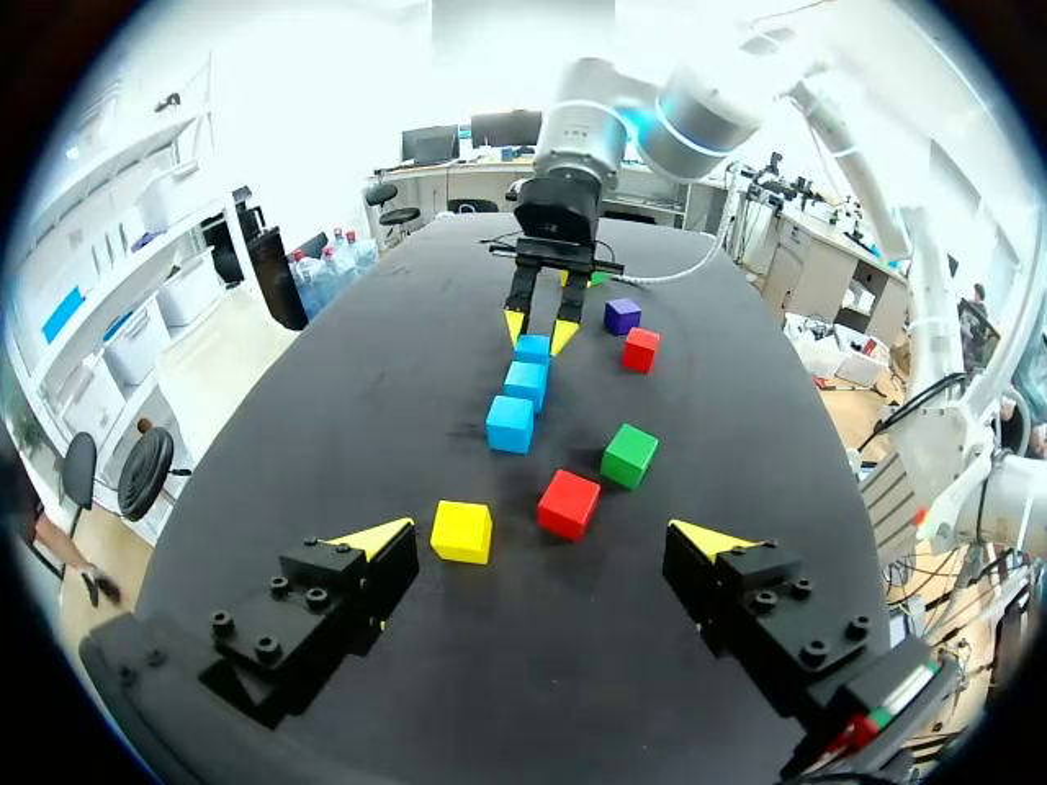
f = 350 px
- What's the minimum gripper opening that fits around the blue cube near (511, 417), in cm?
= 3.3
